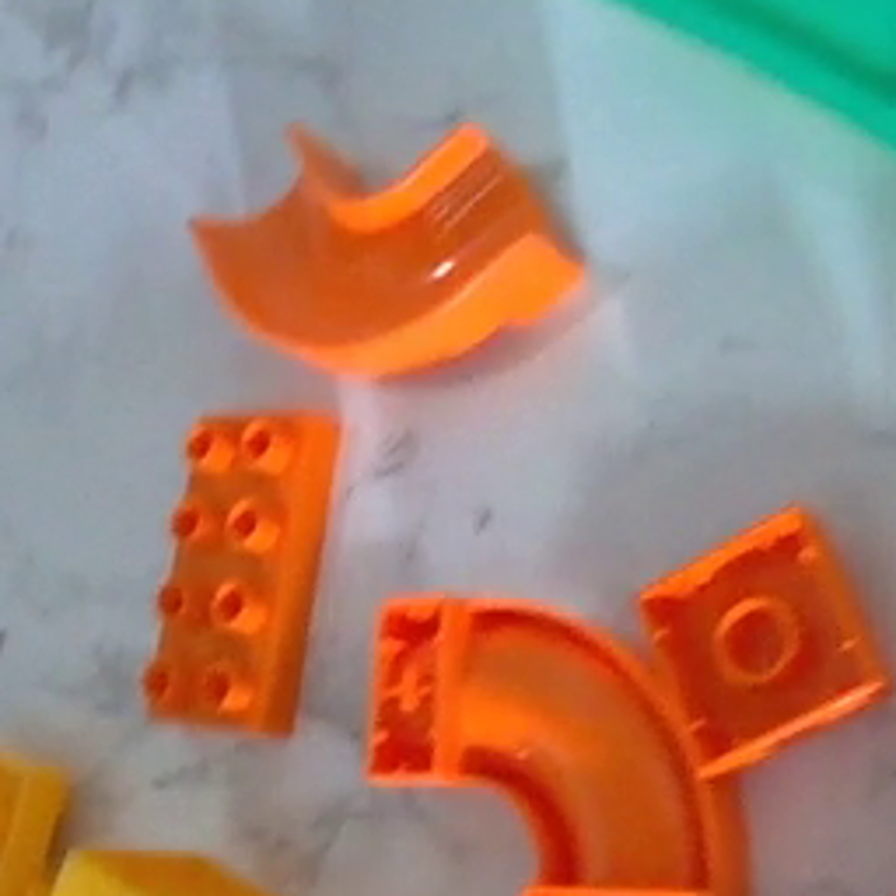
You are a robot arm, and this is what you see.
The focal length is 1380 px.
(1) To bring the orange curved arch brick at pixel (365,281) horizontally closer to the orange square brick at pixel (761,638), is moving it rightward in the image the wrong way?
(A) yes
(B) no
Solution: (B) no
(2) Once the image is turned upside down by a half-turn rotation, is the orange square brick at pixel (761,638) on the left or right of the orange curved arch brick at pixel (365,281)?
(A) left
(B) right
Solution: (A) left
